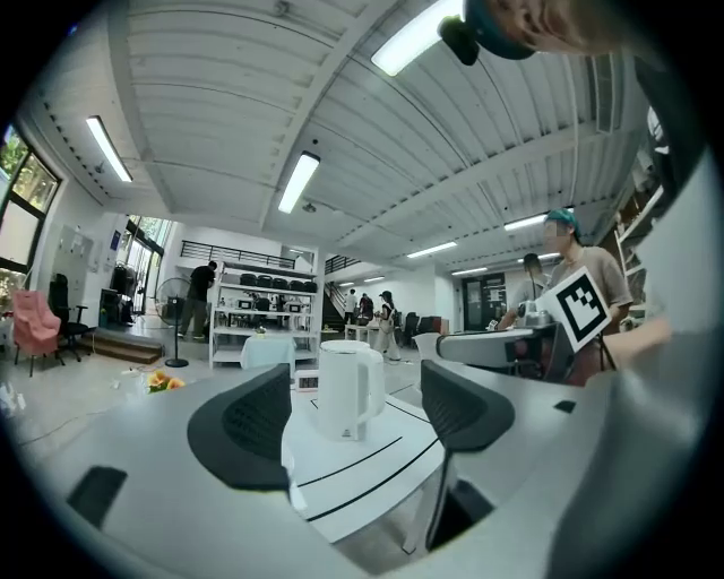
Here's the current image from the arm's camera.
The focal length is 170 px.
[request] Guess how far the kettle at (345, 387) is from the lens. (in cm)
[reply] 35 centimeters
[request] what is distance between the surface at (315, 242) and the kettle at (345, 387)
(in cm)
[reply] 386 centimeters
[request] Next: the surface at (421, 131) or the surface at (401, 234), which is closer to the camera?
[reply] the surface at (421, 131)
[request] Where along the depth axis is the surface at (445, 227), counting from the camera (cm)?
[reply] 322 centimeters
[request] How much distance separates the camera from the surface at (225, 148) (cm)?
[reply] 135 centimeters
